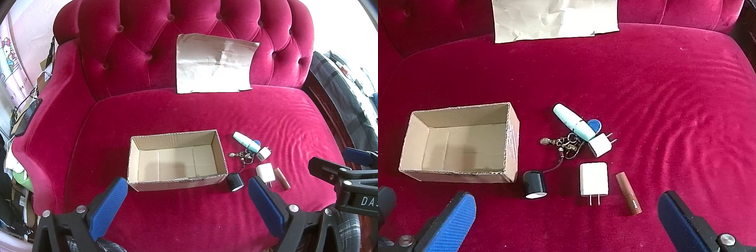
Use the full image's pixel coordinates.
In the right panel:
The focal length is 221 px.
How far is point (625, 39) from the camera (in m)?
0.480
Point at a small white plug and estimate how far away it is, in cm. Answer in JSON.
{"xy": [601, 145], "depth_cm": 35.0}
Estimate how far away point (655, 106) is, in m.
0.399
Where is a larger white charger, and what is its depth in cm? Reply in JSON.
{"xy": [592, 178], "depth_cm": 32.8}
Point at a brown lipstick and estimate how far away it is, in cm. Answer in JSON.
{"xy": [628, 192], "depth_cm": 32.5}
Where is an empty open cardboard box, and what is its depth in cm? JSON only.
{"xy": [460, 143], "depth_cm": 38.3}
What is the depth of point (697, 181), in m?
0.338
